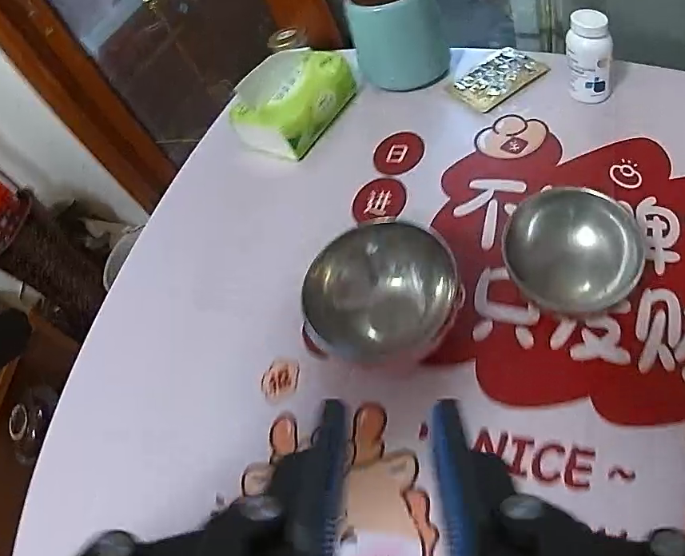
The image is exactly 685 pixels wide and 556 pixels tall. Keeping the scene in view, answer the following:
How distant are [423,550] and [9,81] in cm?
156.5

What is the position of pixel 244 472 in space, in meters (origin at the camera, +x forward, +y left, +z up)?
(0.390, 0.086, -0.165)

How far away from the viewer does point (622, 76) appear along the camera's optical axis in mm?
473

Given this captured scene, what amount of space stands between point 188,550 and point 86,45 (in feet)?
3.92

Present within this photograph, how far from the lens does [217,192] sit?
1.908 ft

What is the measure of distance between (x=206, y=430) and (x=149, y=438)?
7.2 centimetres

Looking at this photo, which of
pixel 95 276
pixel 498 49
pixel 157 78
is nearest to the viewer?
pixel 498 49

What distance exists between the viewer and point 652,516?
0.870ft

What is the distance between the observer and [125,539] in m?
0.07

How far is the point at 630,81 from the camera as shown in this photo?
0.47 m

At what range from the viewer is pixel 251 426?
0.41 meters

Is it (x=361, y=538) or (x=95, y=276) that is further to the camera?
(x=95, y=276)

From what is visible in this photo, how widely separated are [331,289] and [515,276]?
0.471ft

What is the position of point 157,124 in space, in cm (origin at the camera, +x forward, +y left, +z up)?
(115.0, 48.0, 39.3)

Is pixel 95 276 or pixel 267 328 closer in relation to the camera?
pixel 267 328

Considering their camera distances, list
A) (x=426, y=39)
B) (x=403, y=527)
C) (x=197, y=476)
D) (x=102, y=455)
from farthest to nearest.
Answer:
(x=426, y=39)
(x=102, y=455)
(x=197, y=476)
(x=403, y=527)

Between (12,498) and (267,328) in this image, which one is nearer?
(267,328)

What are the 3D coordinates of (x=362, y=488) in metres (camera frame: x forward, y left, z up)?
(0.352, -0.013, -0.162)

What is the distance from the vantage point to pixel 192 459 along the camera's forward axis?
0.41 meters

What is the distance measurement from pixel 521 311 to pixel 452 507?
1.061ft

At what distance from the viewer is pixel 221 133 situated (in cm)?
64.7

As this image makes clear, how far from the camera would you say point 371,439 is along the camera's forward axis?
1.214ft

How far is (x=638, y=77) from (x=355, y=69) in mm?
367
